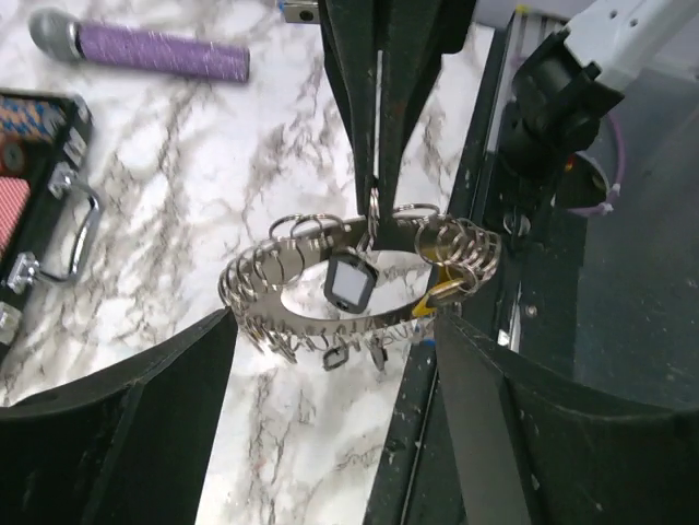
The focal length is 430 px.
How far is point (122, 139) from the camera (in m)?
0.46
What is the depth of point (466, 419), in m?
0.12
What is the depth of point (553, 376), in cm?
9.0
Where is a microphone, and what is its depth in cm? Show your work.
Location: (69, 38)
Opposite edges: (135, 68), (143, 29)
Span in the image = √((143 - 135)² + (68 - 29)²) = 40 px
Real span ≈ 4.3 cm
Distance = focal length × real span / span in the image = 430 × 4.3 / 40 = 46.2 cm
